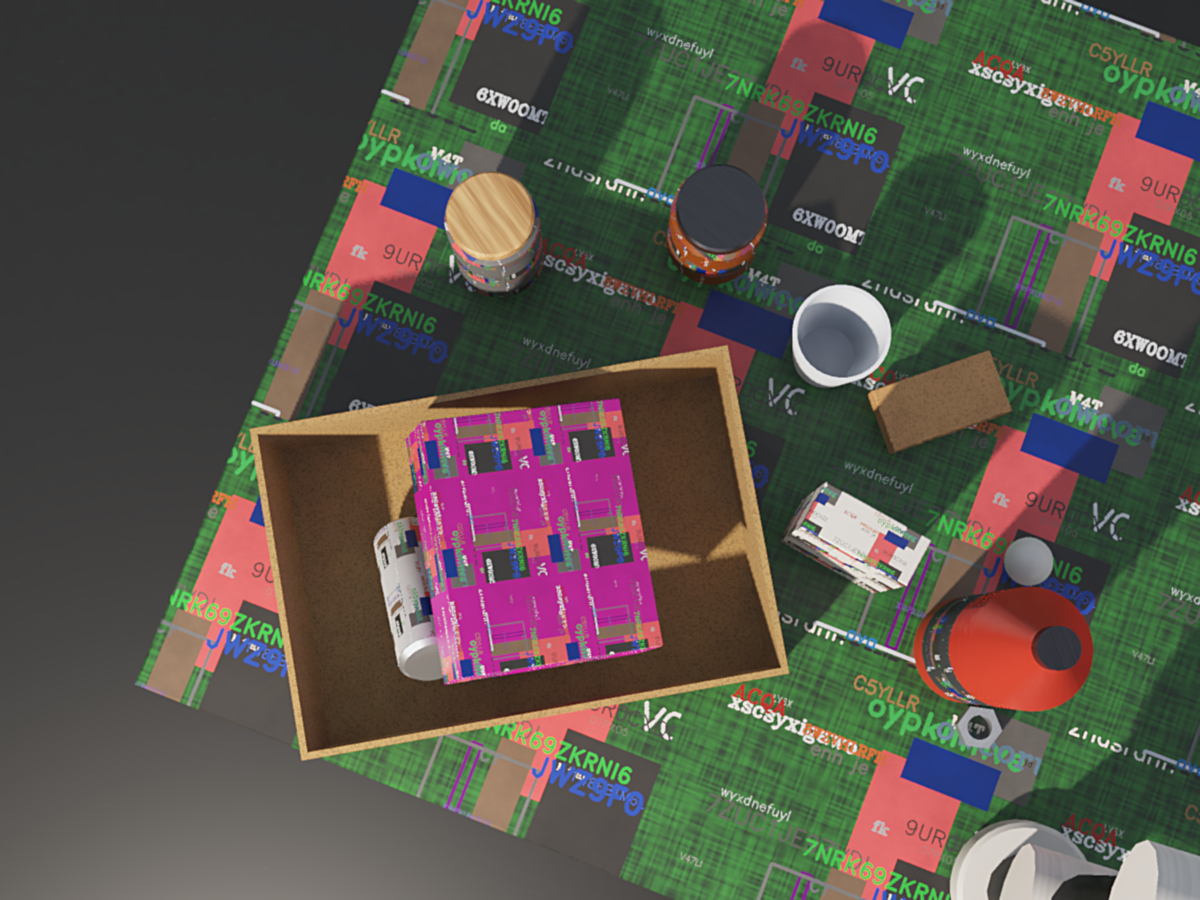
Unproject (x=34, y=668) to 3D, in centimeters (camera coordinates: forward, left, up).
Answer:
(222.7, 69.3, -26.8)

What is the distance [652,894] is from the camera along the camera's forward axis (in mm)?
2196

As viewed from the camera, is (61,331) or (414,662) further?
(61,331)

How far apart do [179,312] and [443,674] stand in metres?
1.035

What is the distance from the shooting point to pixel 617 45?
1.581 m

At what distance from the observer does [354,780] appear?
221.1cm

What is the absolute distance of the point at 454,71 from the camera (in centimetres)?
157.8

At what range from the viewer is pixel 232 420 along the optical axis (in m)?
2.261

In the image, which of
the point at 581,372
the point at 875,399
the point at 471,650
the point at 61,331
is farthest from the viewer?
the point at 61,331

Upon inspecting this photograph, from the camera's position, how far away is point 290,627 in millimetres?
1418

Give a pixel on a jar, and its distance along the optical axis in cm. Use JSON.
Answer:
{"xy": [495, 234], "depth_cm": 140.6}

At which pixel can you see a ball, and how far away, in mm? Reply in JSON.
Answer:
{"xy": [1028, 561], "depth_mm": 1490}

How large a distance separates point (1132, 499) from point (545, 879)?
96.6cm

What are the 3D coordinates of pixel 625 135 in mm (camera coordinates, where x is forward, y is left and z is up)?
(1571, -22, 272)

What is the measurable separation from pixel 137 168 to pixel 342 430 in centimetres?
96.1

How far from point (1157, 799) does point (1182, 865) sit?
486mm

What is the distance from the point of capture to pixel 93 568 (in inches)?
88.20

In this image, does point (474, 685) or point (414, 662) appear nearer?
point (414, 662)

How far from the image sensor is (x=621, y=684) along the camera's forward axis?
1.515 m
